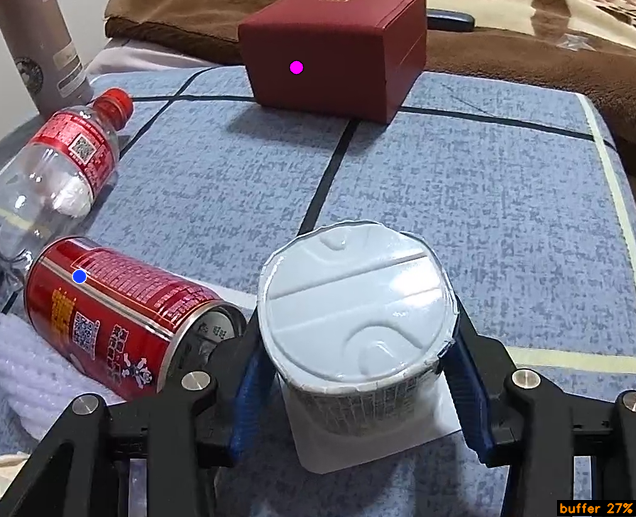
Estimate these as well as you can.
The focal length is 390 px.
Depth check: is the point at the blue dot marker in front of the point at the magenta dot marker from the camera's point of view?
yes
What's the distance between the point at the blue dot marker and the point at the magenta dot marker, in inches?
6.8
